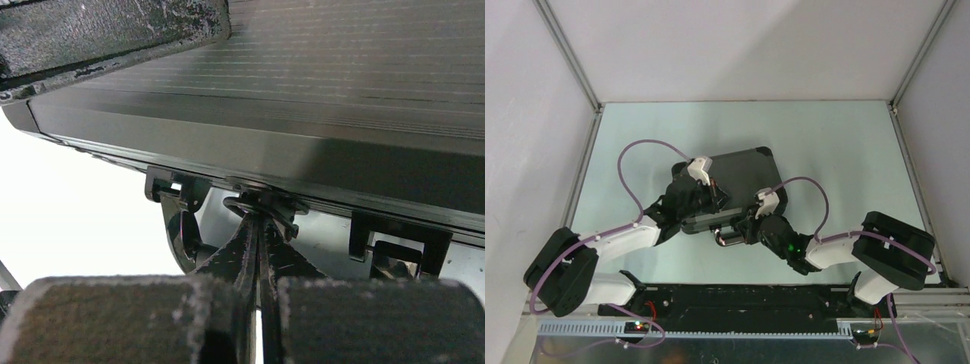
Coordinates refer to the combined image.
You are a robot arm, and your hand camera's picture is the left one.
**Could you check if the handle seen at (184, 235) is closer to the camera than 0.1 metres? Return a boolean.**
False

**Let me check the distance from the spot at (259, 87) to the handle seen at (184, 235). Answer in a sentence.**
The spot at (259, 87) and the handle seen at (184, 235) are 115 millimetres apart.

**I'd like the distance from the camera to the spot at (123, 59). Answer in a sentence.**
The z-distance from the camera to the spot at (123, 59) is 102 millimetres.

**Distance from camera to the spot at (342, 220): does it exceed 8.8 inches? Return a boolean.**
False

